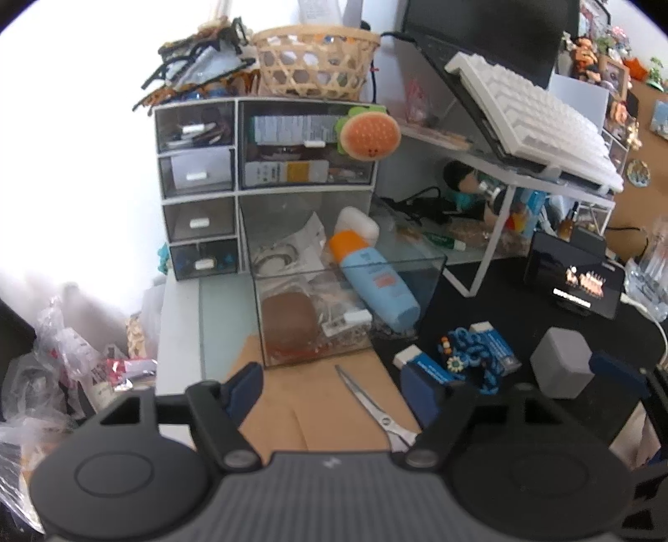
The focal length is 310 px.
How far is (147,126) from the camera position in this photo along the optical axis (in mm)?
317

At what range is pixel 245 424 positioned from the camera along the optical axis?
19.2 cm

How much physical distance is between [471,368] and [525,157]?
0.20 meters

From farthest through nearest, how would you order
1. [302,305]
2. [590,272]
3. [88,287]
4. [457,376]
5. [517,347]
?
[88,287], [590,272], [517,347], [457,376], [302,305]

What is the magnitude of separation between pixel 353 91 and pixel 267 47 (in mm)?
90

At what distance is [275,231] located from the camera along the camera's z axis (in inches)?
12.65

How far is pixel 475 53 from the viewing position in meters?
0.33

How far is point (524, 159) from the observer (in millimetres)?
234

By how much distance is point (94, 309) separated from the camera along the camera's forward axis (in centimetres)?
44.0

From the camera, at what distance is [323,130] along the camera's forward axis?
0.27 metres

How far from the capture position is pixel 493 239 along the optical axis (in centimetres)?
28.5

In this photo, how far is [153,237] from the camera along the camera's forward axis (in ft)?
1.36

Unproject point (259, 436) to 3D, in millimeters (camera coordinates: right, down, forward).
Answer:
(-48, 95, 186)

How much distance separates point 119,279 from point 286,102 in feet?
1.30

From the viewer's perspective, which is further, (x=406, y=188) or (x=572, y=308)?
(x=406, y=188)

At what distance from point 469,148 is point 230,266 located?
11.40 inches

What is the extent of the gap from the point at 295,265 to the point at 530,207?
1.479ft

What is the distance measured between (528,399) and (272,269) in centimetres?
26.4

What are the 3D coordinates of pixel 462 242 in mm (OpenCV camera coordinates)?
(195, -76, 425)

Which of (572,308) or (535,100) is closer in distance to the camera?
(535,100)

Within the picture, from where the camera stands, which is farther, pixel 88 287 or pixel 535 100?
pixel 88 287

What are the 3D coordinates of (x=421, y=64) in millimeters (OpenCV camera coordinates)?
(141, -359, 370)

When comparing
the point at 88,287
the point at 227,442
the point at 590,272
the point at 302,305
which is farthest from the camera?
the point at 88,287
